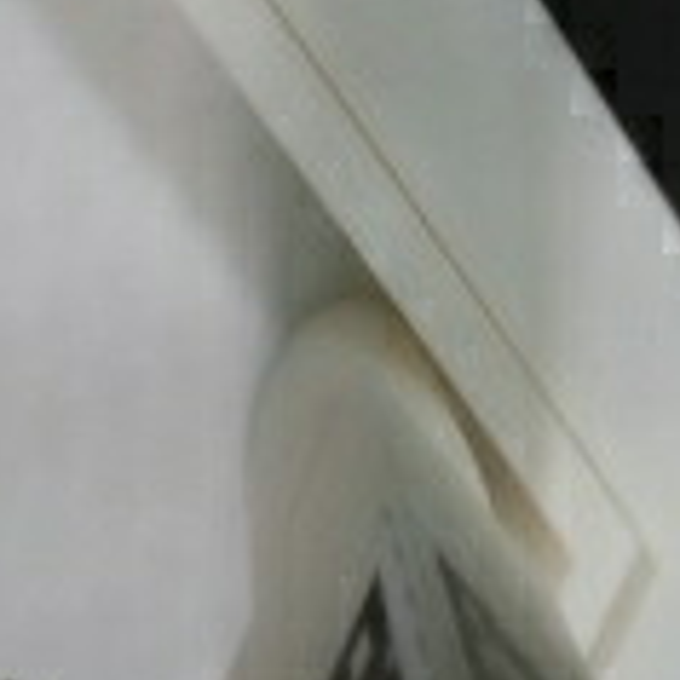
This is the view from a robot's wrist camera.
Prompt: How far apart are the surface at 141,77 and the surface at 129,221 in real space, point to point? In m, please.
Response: 0.012 meters

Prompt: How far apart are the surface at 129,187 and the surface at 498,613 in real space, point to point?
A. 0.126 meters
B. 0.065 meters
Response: B

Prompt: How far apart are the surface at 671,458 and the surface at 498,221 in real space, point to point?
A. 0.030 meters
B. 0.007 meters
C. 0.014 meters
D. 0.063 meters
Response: A

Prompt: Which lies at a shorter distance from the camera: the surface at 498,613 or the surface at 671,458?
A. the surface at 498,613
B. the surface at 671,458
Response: A

